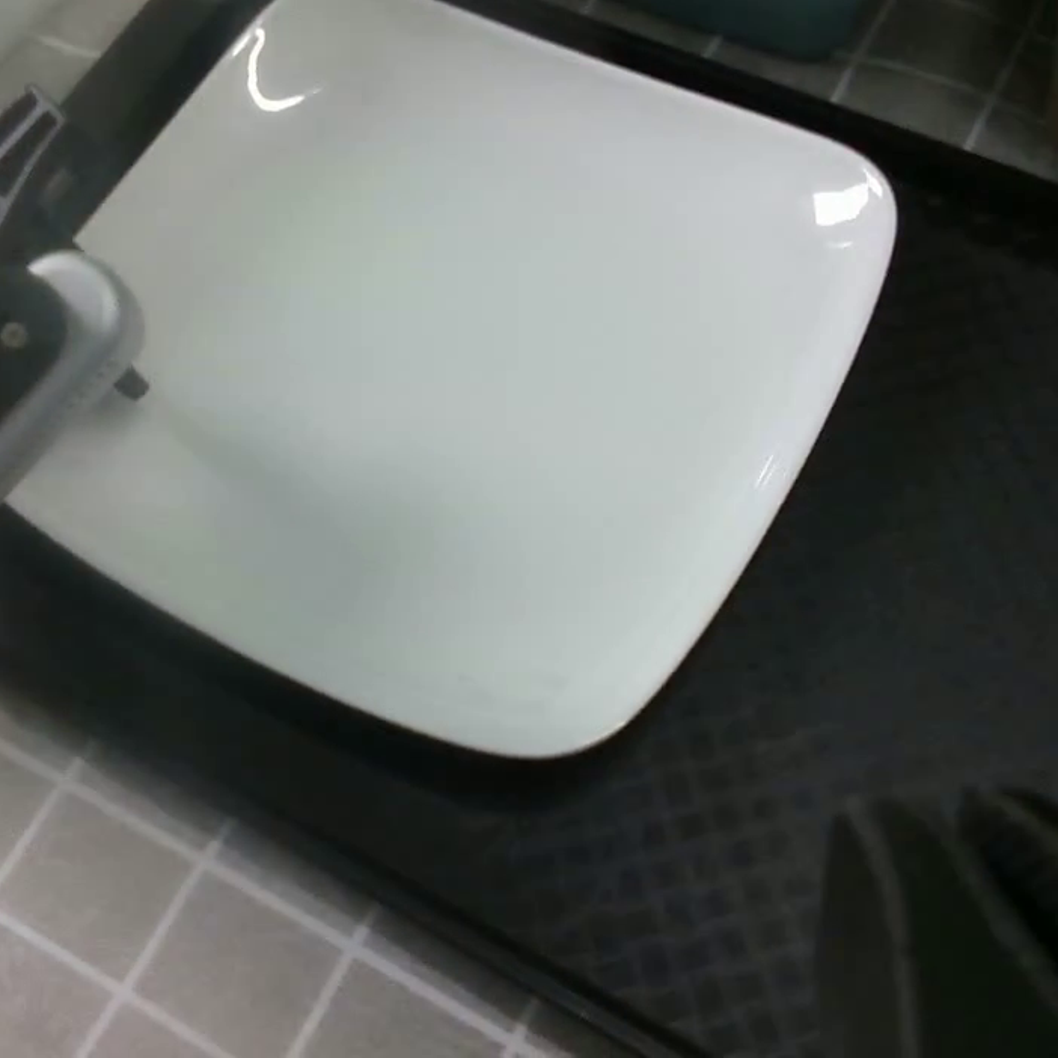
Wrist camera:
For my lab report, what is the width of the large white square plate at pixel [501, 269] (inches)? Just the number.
9.7
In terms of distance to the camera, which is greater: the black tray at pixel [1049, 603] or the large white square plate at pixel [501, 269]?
large white square plate
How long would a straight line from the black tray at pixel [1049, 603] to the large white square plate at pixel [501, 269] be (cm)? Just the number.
19.8
